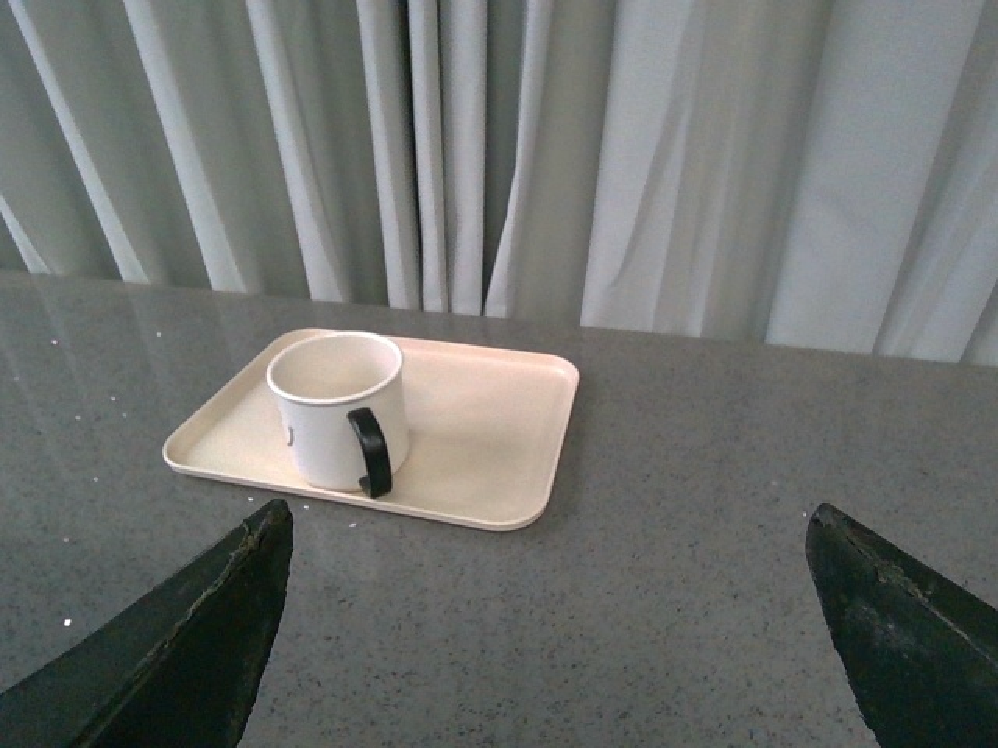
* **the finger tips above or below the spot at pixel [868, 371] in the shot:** below
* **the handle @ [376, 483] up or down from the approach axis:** down
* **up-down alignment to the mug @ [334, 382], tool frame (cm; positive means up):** -17.3
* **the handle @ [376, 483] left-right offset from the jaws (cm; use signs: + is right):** -8.9
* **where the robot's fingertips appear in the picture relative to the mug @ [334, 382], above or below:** below
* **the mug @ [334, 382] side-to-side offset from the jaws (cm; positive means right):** -13.7
